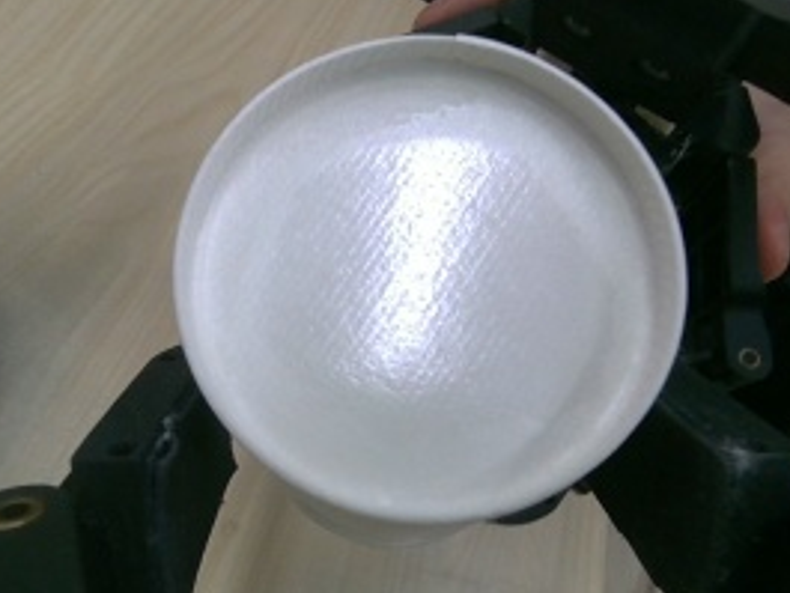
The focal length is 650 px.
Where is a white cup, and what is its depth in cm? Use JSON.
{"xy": [430, 251], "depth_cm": 7.3}
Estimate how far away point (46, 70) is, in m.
0.290
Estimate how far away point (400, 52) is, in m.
0.073
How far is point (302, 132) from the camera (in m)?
0.075
